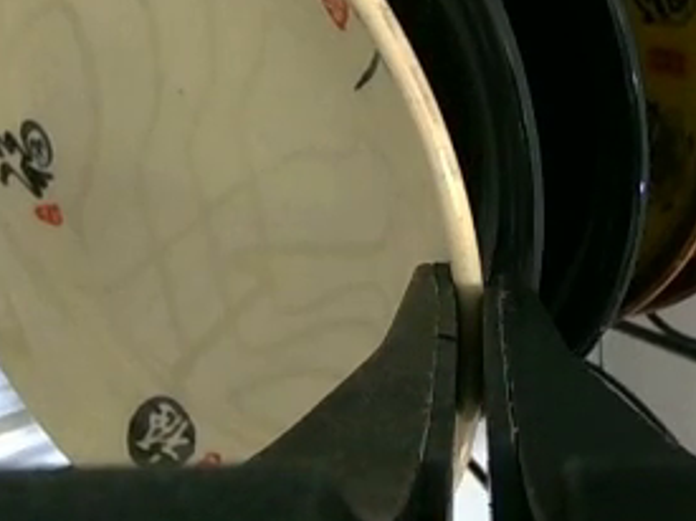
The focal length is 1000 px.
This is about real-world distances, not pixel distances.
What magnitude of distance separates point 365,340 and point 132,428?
0.07 metres

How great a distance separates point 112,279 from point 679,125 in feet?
0.38

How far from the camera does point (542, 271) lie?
0.591ft

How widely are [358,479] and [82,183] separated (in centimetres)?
13.4

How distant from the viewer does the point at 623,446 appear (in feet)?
0.27

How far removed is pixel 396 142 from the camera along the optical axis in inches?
5.42

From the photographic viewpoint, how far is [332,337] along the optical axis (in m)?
0.17

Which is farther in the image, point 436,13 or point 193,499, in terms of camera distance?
point 436,13

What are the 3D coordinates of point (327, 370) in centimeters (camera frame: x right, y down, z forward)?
(-0.3, 1.8, 16.7)

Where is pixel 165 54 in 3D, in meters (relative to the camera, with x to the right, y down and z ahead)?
(-0.030, -0.034, 0.168)

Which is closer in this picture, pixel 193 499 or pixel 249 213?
pixel 193 499

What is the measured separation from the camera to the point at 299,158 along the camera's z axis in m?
0.16

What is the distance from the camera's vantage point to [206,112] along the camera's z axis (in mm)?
167

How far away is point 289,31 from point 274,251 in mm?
39

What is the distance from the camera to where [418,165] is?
0.443 feet

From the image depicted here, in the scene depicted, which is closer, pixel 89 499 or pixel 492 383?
pixel 89 499

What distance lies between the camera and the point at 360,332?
0.16 metres

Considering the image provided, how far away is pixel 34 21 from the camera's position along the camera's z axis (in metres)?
0.19

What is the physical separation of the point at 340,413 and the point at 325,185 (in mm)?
66

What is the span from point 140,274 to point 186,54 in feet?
0.16

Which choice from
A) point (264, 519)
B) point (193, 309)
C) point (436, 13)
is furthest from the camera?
point (193, 309)

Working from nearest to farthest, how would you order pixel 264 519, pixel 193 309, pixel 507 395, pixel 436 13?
pixel 264 519, pixel 507 395, pixel 436 13, pixel 193 309

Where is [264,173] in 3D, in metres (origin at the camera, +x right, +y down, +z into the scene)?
(-0.013, -0.014, 0.163)
